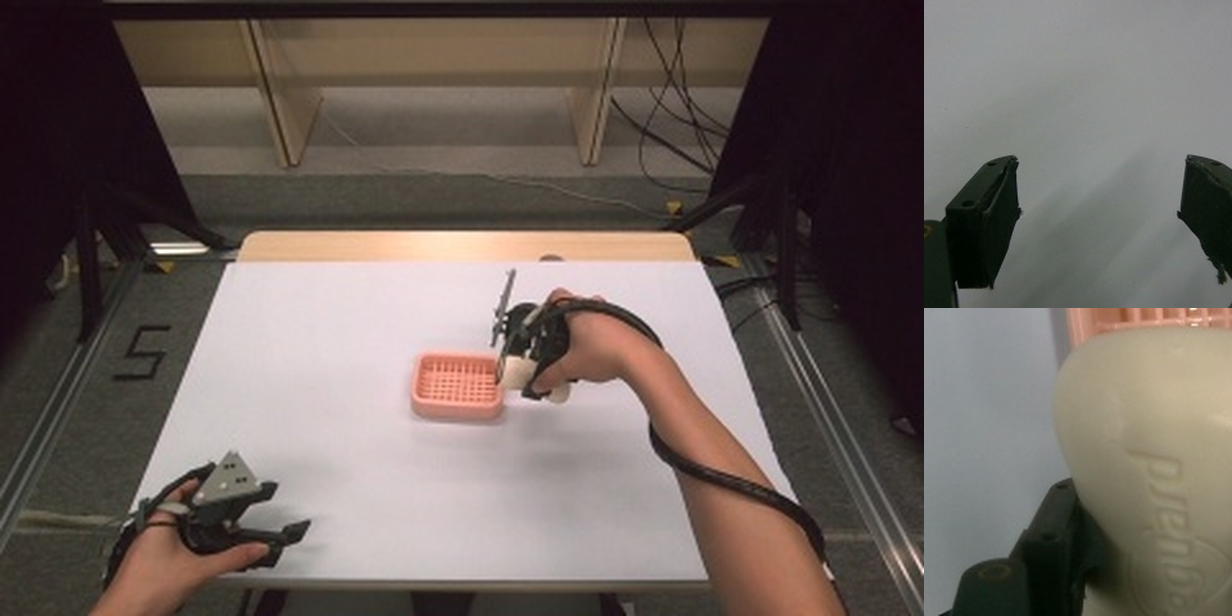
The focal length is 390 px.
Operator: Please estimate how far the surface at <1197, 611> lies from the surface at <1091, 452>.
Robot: Approx. 0.043 meters
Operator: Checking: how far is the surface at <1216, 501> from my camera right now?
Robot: Approx. 0.075 meters
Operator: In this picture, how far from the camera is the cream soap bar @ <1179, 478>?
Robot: Approx. 0.073 meters
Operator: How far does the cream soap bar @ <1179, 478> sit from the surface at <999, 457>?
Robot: Approx. 0.115 meters
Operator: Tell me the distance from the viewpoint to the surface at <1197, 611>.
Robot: Approx. 0.082 meters
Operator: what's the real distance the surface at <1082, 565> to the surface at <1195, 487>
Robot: Approx. 0.030 meters
